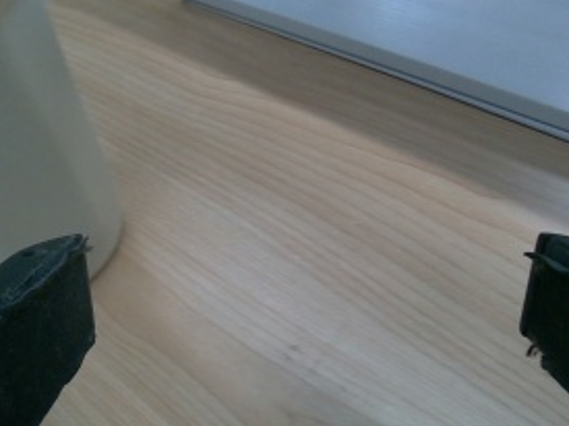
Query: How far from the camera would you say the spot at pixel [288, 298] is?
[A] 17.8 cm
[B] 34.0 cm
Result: [A]
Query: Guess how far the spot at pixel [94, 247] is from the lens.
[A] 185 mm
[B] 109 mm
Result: [A]
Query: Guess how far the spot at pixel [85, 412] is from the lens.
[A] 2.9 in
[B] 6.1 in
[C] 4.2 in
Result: [B]
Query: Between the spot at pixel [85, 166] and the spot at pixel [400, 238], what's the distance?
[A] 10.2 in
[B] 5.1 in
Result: [B]
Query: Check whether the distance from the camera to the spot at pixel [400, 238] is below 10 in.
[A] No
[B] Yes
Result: [B]
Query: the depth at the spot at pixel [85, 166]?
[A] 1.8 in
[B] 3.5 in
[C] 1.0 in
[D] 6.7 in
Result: [D]
